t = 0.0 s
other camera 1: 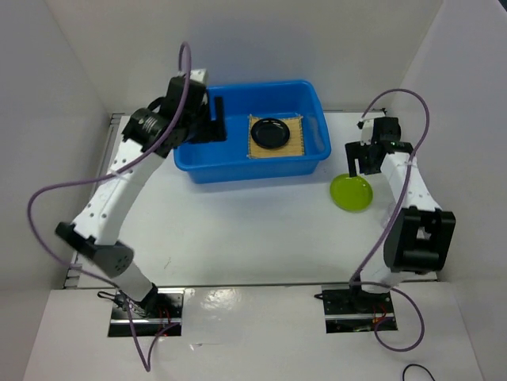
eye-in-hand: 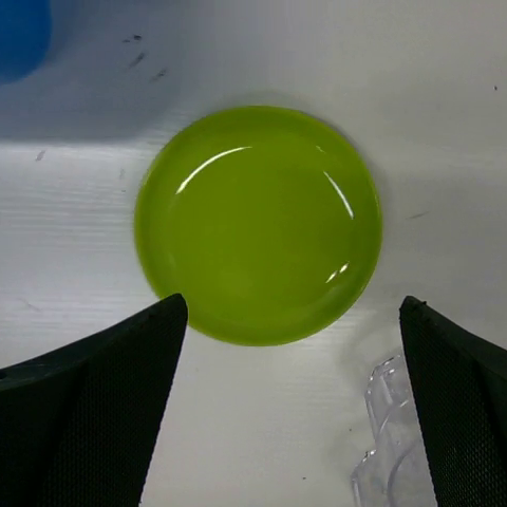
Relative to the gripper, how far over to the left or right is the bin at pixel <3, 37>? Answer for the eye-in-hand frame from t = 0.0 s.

left by 15.3 cm

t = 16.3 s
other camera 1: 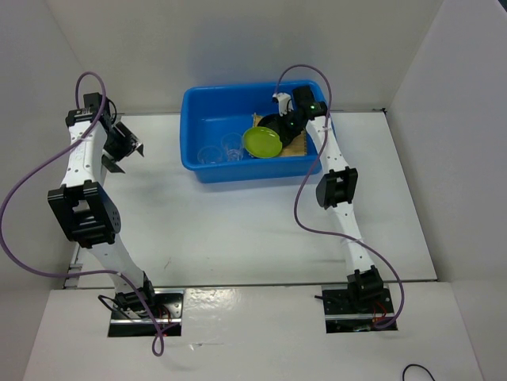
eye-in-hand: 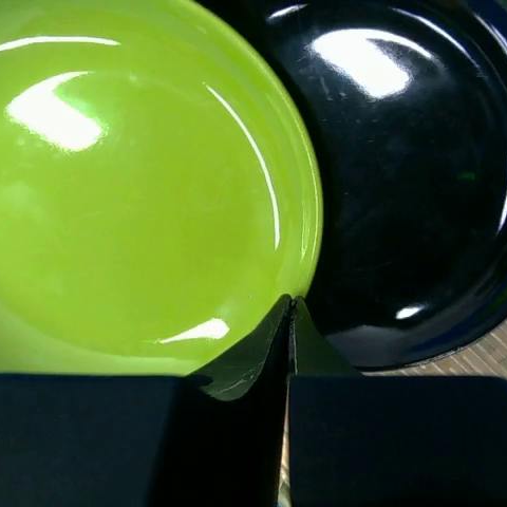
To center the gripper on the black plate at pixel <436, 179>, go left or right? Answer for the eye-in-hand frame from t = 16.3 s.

right

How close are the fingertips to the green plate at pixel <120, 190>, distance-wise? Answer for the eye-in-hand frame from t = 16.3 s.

~7.9 cm

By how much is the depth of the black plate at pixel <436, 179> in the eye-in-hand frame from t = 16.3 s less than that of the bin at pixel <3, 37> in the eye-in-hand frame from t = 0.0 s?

5.9 cm

